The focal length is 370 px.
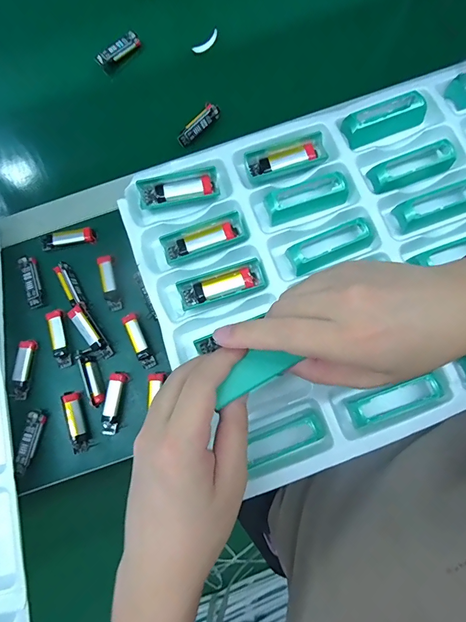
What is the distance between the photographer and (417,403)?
12.83 inches

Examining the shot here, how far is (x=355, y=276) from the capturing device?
0.233 meters

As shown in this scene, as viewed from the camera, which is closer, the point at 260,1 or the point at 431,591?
the point at 431,591

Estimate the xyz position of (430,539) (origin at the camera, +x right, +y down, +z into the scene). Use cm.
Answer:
(12.7, 14.7, 24.0)

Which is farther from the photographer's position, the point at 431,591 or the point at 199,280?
the point at 199,280

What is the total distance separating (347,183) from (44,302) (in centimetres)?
37.8

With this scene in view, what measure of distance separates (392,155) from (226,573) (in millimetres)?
1185

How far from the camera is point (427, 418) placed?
319 mm

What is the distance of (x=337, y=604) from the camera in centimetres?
23.9

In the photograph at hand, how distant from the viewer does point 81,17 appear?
2.147 feet

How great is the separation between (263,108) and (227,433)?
101.9 cm

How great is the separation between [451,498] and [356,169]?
290 mm

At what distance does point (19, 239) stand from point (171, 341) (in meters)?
0.280

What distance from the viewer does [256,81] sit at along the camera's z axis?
3.191 feet

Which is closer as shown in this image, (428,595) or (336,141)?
(428,595)

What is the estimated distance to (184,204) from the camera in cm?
37.1

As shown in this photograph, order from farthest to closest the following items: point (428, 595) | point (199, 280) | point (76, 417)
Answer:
point (76, 417)
point (199, 280)
point (428, 595)

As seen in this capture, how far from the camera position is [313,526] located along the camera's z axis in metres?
0.375

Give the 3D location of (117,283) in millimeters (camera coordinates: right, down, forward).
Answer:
(-142, -35, 461)

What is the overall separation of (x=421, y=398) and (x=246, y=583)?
37.99 inches

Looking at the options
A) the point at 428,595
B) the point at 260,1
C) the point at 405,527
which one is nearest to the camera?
the point at 428,595

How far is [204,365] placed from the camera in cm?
23.4

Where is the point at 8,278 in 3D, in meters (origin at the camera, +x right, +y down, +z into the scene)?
(-0.275, -0.040, 0.458)
